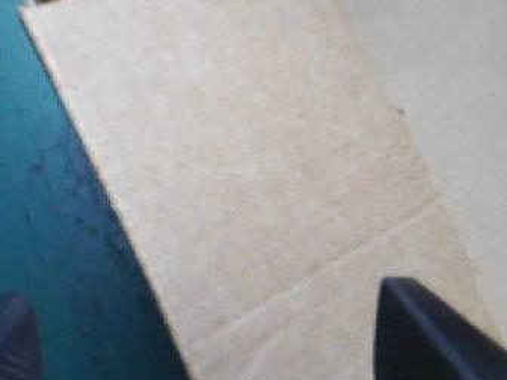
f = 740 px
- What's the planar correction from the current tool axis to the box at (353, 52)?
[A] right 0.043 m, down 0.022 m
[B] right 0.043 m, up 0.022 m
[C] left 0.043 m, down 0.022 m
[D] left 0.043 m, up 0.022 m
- [B] right 0.043 m, up 0.022 m
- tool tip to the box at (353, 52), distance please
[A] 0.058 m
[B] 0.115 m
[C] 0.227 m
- [B] 0.115 m
